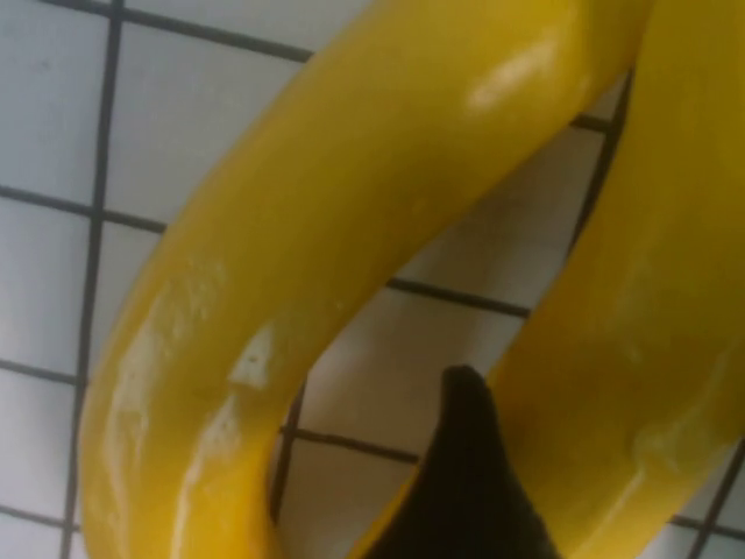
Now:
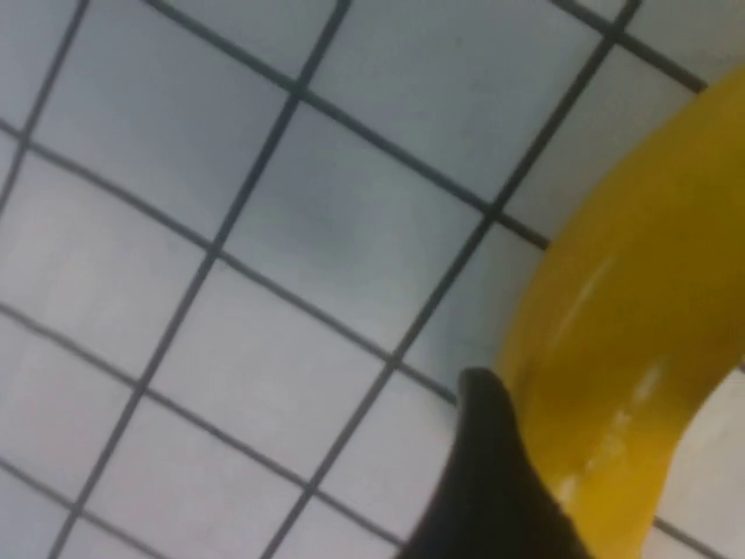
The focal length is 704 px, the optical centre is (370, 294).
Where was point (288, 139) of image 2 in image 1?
out of view
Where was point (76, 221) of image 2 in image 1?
out of view
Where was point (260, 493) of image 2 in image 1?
out of view
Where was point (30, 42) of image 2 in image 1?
out of view
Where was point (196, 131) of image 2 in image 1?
out of view
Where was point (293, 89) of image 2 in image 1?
out of view
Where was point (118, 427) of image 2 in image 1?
out of view
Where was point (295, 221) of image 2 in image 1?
out of view
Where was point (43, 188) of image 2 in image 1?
out of view
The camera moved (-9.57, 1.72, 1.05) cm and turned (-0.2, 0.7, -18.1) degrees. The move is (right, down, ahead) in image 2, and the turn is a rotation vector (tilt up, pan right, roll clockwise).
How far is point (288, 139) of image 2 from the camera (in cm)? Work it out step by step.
In image 1: out of view, so can't triangulate
Estimated depth ≈ 15.7 cm
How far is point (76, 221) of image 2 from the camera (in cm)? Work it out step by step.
In image 1: out of view, so can't triangulate
Estimated depth ≈ 17.2 cm
